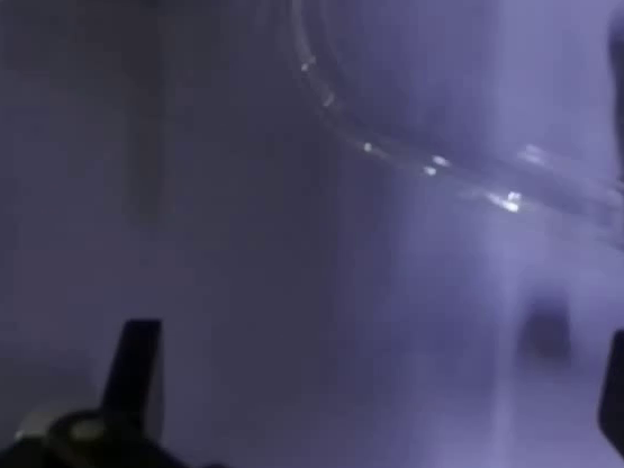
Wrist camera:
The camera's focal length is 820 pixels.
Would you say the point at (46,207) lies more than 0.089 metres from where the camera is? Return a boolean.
True
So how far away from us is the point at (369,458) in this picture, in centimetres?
Approx. 18.8 centimetres.
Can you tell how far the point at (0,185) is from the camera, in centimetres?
Approx. 18.9 centimetres.
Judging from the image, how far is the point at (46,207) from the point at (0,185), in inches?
Approx. 0.5 inches.
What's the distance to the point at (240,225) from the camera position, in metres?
Approx. 0.191 metres.
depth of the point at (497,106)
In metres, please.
Approx. 0.195 metres.
